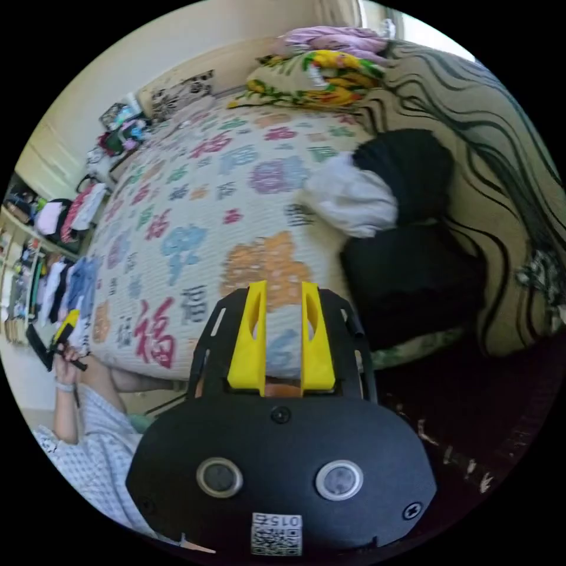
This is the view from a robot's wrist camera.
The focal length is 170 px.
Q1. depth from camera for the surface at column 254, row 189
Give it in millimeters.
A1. 392

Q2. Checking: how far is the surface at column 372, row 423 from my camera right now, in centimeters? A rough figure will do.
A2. 4

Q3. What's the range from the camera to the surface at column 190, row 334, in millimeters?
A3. 316

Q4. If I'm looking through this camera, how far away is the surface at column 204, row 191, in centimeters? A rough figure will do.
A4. 42

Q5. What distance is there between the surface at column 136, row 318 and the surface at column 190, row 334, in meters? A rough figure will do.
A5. 0.22

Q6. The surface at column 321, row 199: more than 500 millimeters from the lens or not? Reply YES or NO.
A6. NO

